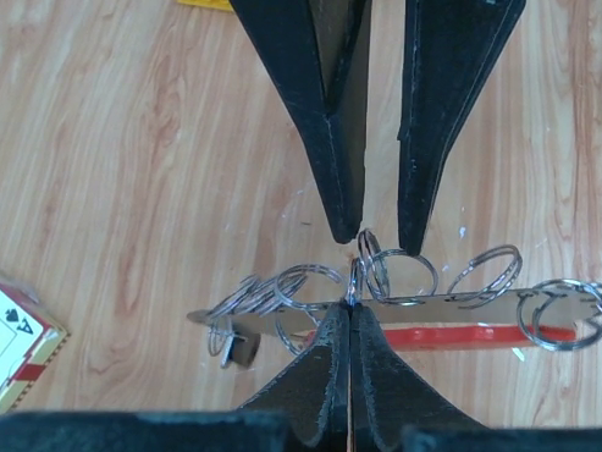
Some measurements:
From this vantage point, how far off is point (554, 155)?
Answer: Approx. 0.331 m
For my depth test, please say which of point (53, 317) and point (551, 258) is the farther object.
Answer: Point (53, 317)
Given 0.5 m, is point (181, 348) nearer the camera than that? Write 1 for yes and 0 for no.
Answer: 1
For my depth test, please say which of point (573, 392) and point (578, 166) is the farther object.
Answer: Point (578, 166)
